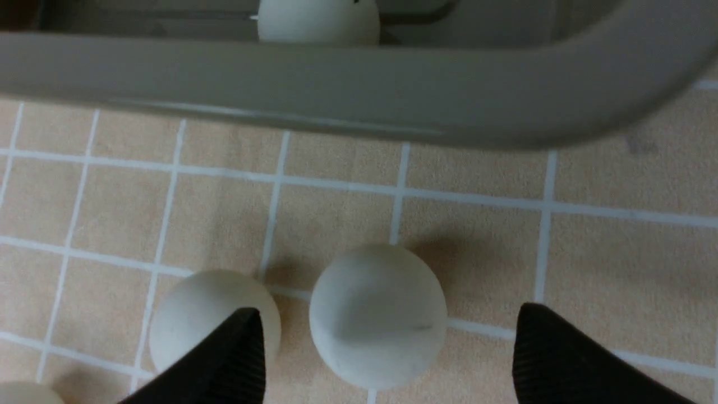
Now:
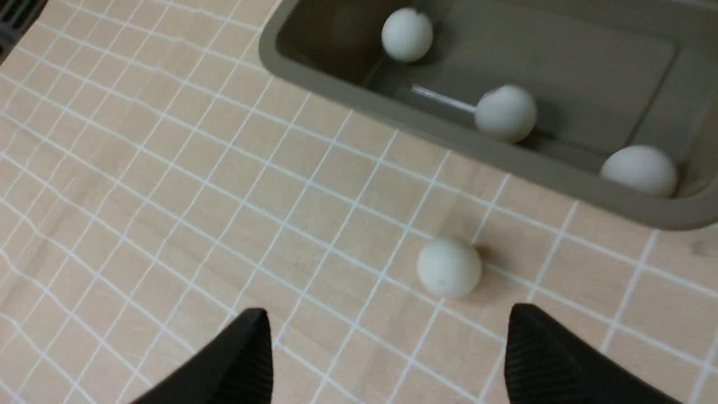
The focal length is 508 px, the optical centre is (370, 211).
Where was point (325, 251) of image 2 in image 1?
[39, 355]
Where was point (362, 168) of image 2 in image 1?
[63, 182]
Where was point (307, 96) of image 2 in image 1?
out of view
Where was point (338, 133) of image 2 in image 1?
[15, 136]
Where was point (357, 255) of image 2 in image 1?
[89, 341]
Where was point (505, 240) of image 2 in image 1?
[315, 235]
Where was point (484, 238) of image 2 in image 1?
[282, 244]
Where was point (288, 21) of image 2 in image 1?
out of view
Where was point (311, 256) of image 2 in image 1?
[23, 367]
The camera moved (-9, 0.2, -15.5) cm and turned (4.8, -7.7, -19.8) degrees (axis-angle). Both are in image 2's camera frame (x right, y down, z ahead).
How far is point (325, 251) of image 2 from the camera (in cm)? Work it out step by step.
Same point in image 1: (39, 355)
Lens distortion: small
Corrected for the turn = (39, 355) rotated by (-4.8, 7.7, 19.8) degrees = (90, 285)
Disparity in x = 90 - 325 = -235 px
Pixels from centre = 90 - 370 = -280 px
Depth = (focal length × move right - pixels from centre × move ahead) / disparity = (508 × (-9) - (-280) × (-15.5)) / (-235) = (-4572 - 4340) / (-235) = -8912 / (-235) = 37.9 cm
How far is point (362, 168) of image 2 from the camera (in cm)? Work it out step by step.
Same point in image 1: (63, 182)
Lens distortion: small
Corrected for the turn = (63, 182) rotated by (-4.8, 7.7, 19.8) degrees = (169, 141)
Disparity in x = 169 - 362 = -193 px
Pixels from centre = 169 - 370 = -201 px
Depth = (focal length × move right - pixels from centre × move ahead) / disparity = (508 × (-9) - (-201) × (-15.5)) / (-193) = (-4572 - 3115.5) / (-193) = -7687.5 / (-193) = 39.8 cm
